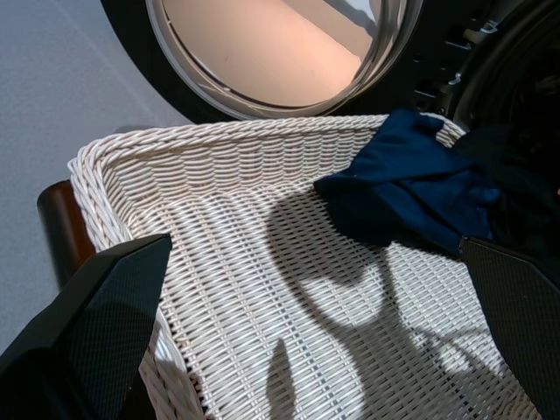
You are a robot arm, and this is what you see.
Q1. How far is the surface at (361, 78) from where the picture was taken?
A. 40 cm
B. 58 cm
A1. A

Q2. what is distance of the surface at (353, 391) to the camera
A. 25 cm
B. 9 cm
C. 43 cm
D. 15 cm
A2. A

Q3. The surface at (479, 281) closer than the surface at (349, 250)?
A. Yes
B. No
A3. A

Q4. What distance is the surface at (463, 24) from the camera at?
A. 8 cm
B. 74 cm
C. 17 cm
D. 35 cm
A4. D

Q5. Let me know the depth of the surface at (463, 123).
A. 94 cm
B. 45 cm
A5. B

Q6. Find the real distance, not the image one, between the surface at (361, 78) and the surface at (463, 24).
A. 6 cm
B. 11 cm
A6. B

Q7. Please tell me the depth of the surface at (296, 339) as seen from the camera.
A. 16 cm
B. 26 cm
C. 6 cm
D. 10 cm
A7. B

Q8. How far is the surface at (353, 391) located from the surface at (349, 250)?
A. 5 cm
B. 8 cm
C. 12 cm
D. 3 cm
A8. C

